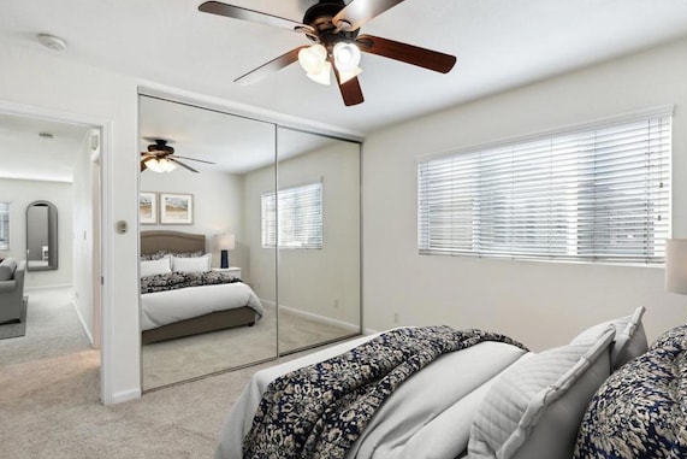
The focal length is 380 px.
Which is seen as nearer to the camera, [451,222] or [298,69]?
[298,69]

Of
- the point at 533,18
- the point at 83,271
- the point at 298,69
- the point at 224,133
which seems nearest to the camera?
the point at 533,18

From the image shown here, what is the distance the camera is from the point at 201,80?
117 inches

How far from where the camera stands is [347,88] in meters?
2.28

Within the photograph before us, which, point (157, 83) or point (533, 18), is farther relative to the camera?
point (157, 83)

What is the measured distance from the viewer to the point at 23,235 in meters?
8.03

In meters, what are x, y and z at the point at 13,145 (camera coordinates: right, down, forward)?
(-4.41, -1.12, 5.09)

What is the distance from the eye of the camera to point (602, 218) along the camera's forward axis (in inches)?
107

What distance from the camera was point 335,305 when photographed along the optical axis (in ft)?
14.2

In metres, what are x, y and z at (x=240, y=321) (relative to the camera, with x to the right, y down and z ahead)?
(-1.01, 0.89, 3.66)

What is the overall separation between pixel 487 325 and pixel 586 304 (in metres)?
0.82

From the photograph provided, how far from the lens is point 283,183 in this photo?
3.87m

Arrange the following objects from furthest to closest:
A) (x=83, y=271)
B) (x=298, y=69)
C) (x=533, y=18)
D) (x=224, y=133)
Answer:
(x=83, y=271)
(x=224, y=133)
(x=298, y=69)
(x=533, y=18)

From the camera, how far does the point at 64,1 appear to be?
6.55 feet

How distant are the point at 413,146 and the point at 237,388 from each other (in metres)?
2.88

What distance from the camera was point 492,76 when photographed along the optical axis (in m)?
2.92

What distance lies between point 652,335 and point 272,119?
354cm

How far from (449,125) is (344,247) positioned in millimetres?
1759

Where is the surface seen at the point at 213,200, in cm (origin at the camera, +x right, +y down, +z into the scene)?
(-119, -26, 345)

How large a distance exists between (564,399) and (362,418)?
2.10 ft

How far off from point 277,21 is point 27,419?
3.01 metres

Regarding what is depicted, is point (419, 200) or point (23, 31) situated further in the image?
point (419, 200)

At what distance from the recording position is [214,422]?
2502 mm
